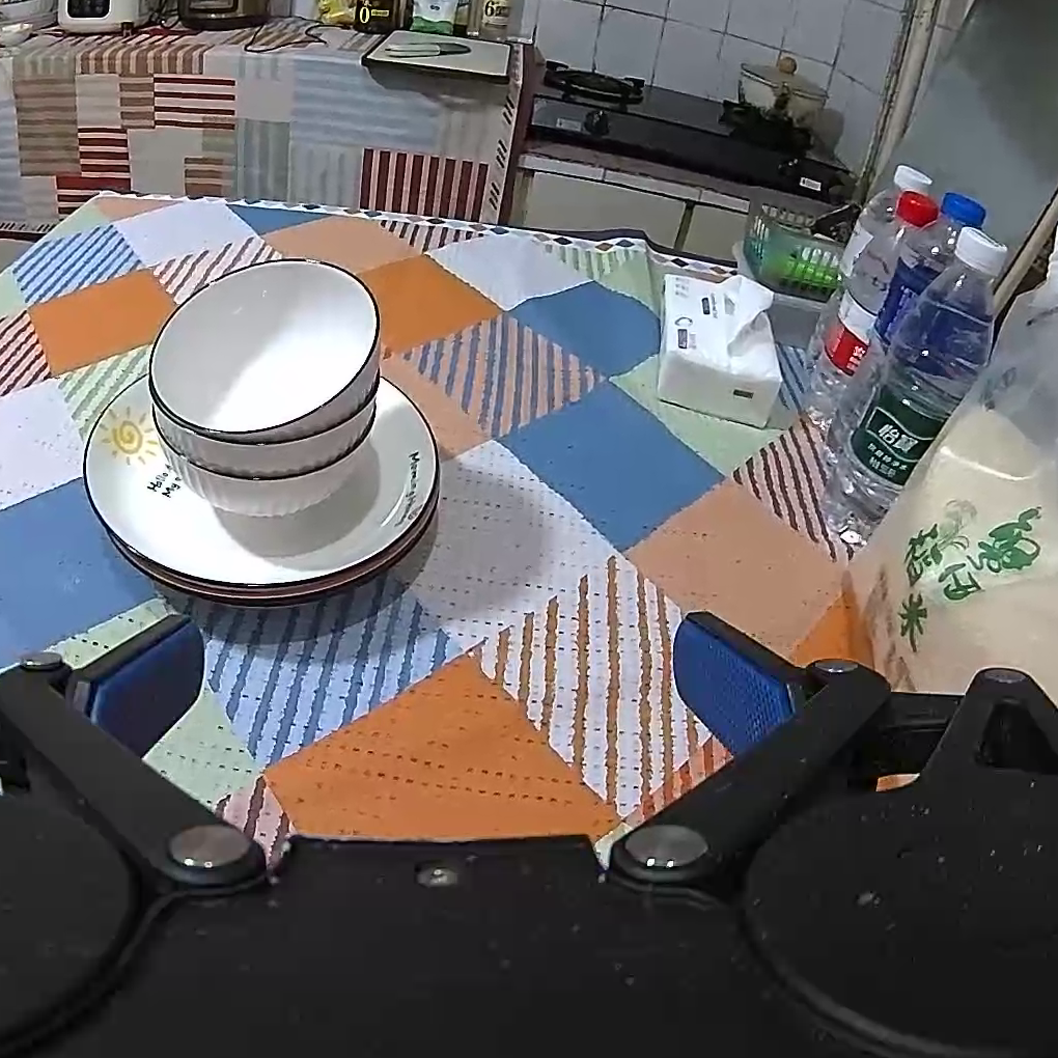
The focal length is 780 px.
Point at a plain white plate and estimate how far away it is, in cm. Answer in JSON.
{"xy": [138, 495], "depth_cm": 42.4}
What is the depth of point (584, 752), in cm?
36.0
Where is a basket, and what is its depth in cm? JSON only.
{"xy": [784, 255], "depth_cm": 63.6}
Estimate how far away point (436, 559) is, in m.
0.453
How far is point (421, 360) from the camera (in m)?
0.606
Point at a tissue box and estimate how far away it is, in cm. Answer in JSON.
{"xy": [720, 363], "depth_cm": 56.0}
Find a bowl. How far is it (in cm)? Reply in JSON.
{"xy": [271, 354], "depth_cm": 38.6}
